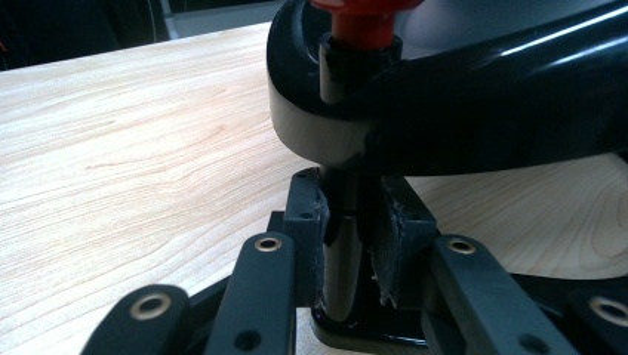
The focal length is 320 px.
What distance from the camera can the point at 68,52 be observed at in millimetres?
1217

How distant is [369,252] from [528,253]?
0.115 metres

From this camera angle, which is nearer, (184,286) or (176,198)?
(184,286)

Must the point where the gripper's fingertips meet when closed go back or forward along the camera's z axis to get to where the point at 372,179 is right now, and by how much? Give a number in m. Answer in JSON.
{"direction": "back", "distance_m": 0.025}

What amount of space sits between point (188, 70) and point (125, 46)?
4.157ft

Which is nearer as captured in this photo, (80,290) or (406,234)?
(406,234)

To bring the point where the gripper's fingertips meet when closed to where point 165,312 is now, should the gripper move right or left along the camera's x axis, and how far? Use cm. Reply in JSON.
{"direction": "left", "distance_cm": 3.6}

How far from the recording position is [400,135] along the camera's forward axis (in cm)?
6.5

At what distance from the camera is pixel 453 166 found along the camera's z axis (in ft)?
0.212

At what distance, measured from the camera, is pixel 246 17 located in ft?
5.270

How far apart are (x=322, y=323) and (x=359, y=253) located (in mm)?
36

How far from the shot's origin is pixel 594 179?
203 millimetres

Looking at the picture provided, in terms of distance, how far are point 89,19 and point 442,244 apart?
1.545 meters

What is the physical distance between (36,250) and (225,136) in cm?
13.1

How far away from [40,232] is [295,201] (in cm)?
17.4

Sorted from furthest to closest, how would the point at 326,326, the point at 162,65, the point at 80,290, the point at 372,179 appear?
the point at 162,65, the point at 80,290, the point at 326,326, the point at 372,179

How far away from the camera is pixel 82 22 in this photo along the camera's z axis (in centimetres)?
119.0

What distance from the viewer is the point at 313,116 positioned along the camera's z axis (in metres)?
0.072

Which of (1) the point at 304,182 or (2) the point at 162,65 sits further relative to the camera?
(2) the point at 162,65

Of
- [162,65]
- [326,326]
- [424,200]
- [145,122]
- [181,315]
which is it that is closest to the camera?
[181,315]

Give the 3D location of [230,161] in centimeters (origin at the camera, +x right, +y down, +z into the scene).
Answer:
(-5.7, -1.0, 22.2)

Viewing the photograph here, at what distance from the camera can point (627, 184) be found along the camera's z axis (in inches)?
7.84

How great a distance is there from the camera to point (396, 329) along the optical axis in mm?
108

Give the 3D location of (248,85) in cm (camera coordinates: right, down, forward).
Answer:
(-6.3, -8.9, 31.1)

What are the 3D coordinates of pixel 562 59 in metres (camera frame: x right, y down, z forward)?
(0.043, -0.020, 0.054)

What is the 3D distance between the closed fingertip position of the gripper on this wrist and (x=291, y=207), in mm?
35

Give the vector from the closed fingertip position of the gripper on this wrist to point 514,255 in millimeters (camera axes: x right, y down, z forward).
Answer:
(92, 33, 50)
